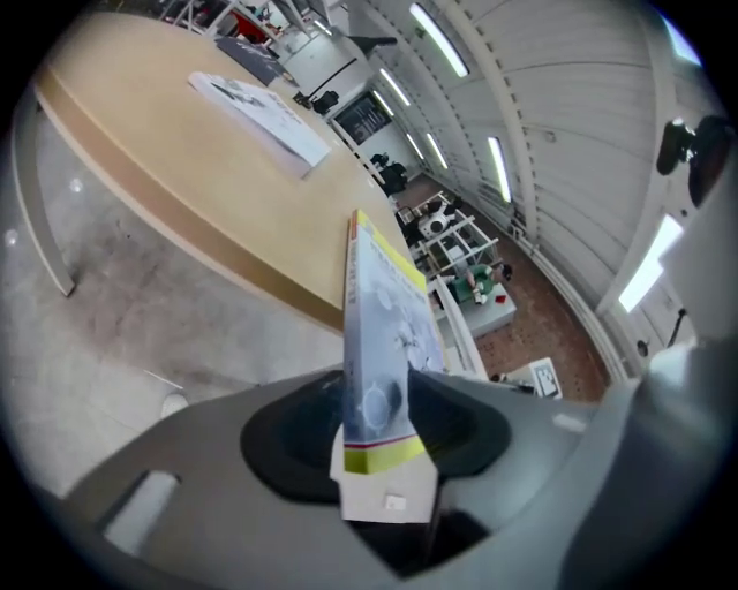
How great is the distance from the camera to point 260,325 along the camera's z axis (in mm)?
781

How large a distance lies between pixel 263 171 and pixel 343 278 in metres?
0.12

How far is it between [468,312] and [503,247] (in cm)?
205.5

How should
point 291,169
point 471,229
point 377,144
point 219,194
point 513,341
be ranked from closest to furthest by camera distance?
1. point 219,194
2. point 291,169
3. point 513,341
4. point 471,229
5. point 377,144

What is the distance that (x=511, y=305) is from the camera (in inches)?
85.44

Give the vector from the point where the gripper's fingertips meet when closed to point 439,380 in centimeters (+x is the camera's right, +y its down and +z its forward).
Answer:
(2.4, -1.0, -3.8)

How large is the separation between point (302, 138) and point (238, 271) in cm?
22.8

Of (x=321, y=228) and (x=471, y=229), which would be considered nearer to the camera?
(x=321, y=228)

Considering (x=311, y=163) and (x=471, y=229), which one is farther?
(x=471, y=229)

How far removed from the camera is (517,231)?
9.243 feet

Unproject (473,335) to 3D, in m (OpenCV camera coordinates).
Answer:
(1.774, 0.827, 2.695)

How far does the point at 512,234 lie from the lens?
3.06 meters

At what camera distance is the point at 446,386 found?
0.221 feet

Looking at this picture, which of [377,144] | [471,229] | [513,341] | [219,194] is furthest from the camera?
[377,144]

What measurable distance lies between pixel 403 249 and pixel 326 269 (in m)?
0.38

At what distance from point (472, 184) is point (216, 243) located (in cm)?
559.0

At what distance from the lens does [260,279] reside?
10.0 centimetres

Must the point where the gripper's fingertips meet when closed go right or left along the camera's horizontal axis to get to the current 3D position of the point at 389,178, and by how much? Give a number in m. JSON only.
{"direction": "right", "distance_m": 0.322}

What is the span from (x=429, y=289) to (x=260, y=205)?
1.41 metres

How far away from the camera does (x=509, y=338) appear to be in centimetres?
242.4

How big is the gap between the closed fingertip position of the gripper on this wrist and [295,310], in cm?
7.6

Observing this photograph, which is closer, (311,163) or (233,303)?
(311,163)

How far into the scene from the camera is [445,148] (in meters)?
4.20

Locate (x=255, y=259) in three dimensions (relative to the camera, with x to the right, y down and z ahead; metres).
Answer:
(-0.067, -0.017, 0.090)

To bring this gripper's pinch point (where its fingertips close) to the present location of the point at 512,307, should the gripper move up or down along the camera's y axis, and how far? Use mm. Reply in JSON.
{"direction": "down", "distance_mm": 228}

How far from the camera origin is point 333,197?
224mm

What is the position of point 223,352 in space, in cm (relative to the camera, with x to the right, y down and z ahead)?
(-62.7, 27.2, 58.3)
